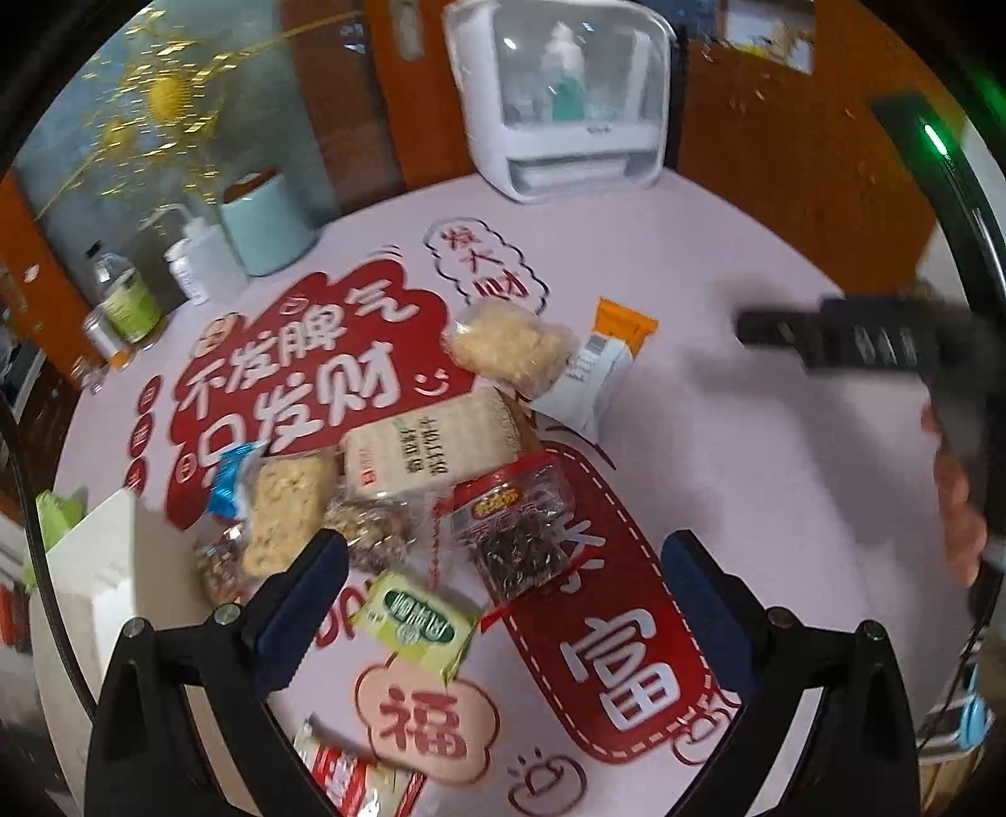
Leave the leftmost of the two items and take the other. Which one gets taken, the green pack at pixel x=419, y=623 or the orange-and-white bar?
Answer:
the orange-and-white bar
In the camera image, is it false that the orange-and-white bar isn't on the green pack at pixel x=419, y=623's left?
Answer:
no
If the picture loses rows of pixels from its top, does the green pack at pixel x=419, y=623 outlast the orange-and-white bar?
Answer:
yes
